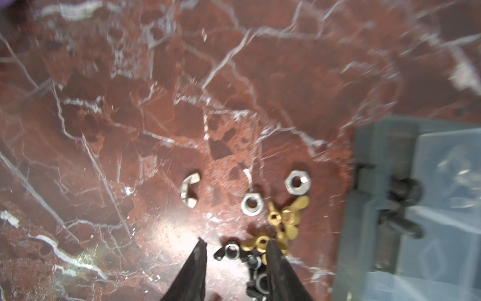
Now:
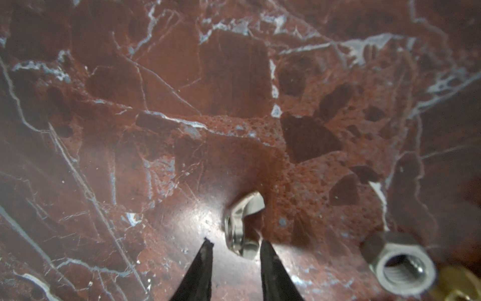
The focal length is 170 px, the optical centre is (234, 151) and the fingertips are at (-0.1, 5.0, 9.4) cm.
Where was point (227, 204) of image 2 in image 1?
[182, 180]
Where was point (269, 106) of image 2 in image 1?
[203, 134]
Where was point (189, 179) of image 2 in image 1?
[163, 167]
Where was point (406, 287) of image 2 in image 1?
[253, 212]
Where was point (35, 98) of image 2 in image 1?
[76, 119]
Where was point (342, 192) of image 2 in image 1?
[233, 173]
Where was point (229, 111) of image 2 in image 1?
[185, 135]
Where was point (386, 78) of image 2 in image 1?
[247, 127]
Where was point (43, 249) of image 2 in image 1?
[59, 214]
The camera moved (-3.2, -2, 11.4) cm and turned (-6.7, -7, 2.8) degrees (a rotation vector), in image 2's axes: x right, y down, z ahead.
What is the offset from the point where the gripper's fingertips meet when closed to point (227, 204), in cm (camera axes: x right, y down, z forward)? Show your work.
Same point in image 1: (182, 180)
Lens distortion: small
With the camera's turn undone = (182, 180) rotated by (6.7, 7, -2.8) degrees = (205, 161)
Parallax in y = 161 - 204 = -43 px
Pixels from centre = 161 - 151 = 10 px
Depth = (focal length · move down - pixels from centre · move ahead) / parallax = (170 · (-2) - 10 · 11.4) / (-43) = (-340 - 114) / (-43) = -454 / (-43) = 10.6 cm
Right of the camera ≈ -0.4 cm
Down from the camera ≈ 3.1 cm
From the fingertips = (right, down, depth) - fingertips = (-0.4, 3.1, 10.6) - (-0.1, 5.0, 9.4) = (-0.3, -1.9, 1.2) cm
Between the fingers? no
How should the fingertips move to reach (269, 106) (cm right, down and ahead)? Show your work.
Same point in image 1: (203, 134)
Lens distortion: small
With the camera's turn undone = (203, 134) rotated by (6.7, 7, -2.8) degrees = (222, 115)
Parallax in x = 222 - 269 = -47 px
Pixels from centre = 222 - 234 = -12 px
Depth = (focal length · move right - pixels from centre · move ahead) / parallax = (170 · (-3.2) - (-12) · 11.4) / (-47) = (-544 - (-136.8)) / (-47) = -407.2 / (-47) = 8.7 cm
Right of the camera ≈ 1.8 cm
Down from the camera ≈ -2.1 cm
From the fingertips = (right, down, depth) - fingertips = (1.8, -2.1, 8.7) - (-0.1, 5.0, 9.4) = (1.9, -7.1, -0.7) cm
Between the fingers? no
